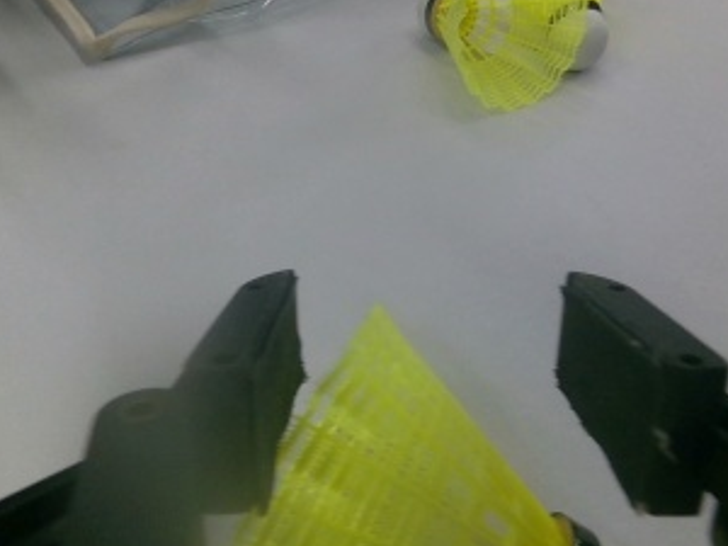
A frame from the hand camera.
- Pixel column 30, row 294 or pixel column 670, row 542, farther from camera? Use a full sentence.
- As for pixel column 30, row 294 and pixel column 670, row 542, the farther away is pixel column 30, row 294.
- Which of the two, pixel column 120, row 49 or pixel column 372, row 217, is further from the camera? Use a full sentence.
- In terms of distance to the camera, between pixel column 120, row 49 and pixel column 372, row 217 the larger belongs to pixel column 120, row 49.
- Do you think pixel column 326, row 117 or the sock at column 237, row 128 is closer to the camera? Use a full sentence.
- I'd need a view that shows the sock, and this one doesn't.
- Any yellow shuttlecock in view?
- yes
